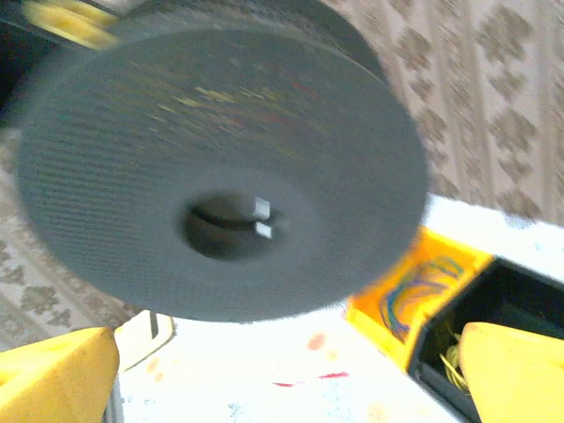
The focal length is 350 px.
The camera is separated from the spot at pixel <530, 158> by forty-nine centimetres.
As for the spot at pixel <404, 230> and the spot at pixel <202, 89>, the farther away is the spot at pixel <404, 230>.
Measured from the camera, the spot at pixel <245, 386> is fifty-two centimetres away.
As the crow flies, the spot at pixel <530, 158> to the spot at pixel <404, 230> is forty-four centimetres.
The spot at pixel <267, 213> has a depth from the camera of seventeen centimetres.
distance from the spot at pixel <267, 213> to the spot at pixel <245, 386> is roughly forty-five centimetres
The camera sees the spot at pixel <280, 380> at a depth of fifty-one centimetres.
